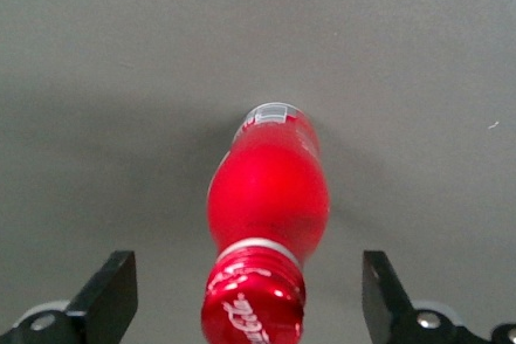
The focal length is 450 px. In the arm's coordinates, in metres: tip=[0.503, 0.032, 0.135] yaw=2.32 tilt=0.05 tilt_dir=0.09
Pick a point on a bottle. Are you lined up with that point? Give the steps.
Bottle: pixel (269, 192)
Going straight down, the gripper lands at: (243, 264)
Gap right in the picture ≈ 0.008 m
Gap up in the picture ≈ 0.019 m
Picture right, in the arm's axes = (cos(yaw), sin(yaw)) = (cos(2.32), sin(2.32)) = (-0.681, 0.732)
Picture up, in the arm's axes = (-sin(yaw), cos(yaw)) = (-0.732, -0.681)
Move = gap right * picture right + gap up * picture up = 0.008 * (-0.681, 0.732) + 0.019 * (-0.732, -0.681) = (-0.019, -0.007) m
Goal = tip + move = (0.503, 0.032) + (-0.019, -0.007) = (0.484, 0.025) m
Length of the move = sqrt((-0.019)^2 + (-0.007)^2) = 0.02025 m
Lined up (within 0.02 m)? 0.02025 >= 0.02, so no
